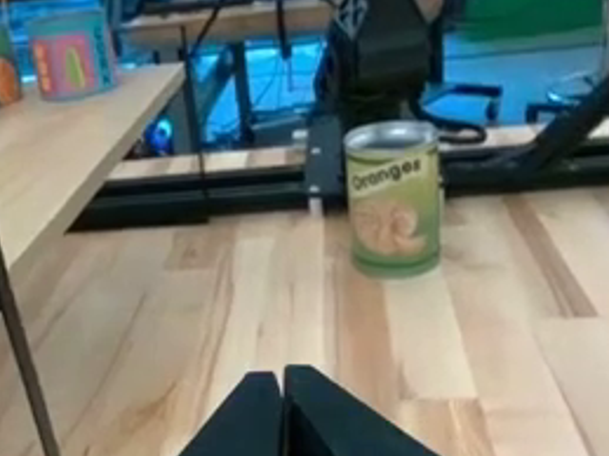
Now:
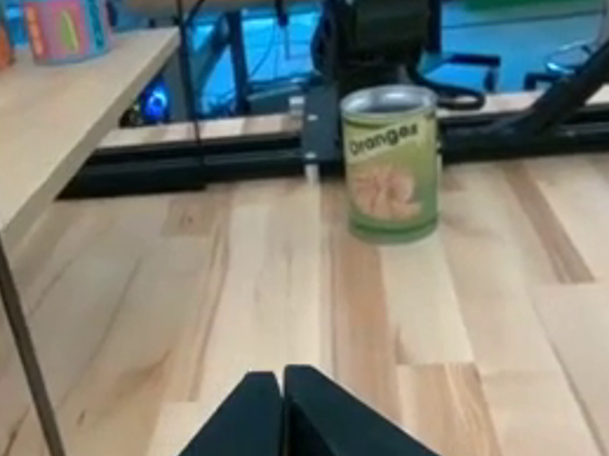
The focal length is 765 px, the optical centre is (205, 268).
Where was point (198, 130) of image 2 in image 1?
[202, 163]
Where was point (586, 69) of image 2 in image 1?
[588, 101]
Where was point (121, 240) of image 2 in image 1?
[125, 273]
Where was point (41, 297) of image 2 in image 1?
[45, 331]
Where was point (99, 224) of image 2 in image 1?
[104, 257]
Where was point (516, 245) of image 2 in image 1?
[518, 279]
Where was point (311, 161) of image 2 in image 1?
[314, 194]
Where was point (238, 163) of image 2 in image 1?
[242, 196]
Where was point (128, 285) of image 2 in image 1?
[132, 318]
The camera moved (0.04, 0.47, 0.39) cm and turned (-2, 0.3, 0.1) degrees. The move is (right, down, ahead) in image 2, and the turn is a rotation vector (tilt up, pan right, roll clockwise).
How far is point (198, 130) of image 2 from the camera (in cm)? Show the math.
In image 1: (202, 163)
Lens distortion: small
Corrected for the turn = (202, 163) rotated by (2, -0.3, -0.1) degrees = (198, 136)
Parallax in y = 136 − 130 = 6 px, too small to triangulate
Depth by eye ≈ 80.0 cm
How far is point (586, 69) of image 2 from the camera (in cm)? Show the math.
In image 1: (588, 101)
Lens distortion: small
Corrected for the turn = (588, 101) rotated by (2, -0.3, -0.1) degrees = (586, 73)
Parallax in y = 73 − 69 = 4 px, too small to triangulate
Depth by eye ≈ 63.6 cm
